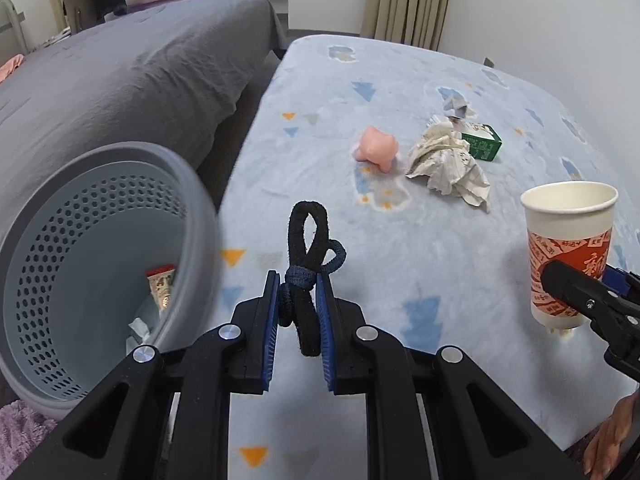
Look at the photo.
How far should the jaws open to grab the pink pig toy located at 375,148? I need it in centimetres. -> About 3.5 cm
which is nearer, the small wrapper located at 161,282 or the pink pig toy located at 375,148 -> The pink pig toy
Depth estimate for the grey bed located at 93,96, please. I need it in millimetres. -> About 329 mm
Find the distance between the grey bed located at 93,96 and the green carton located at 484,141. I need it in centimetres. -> About 54.3 cm
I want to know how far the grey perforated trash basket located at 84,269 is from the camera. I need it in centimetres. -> About 28.2 cm
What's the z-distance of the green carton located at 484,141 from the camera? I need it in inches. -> About 9.5 in
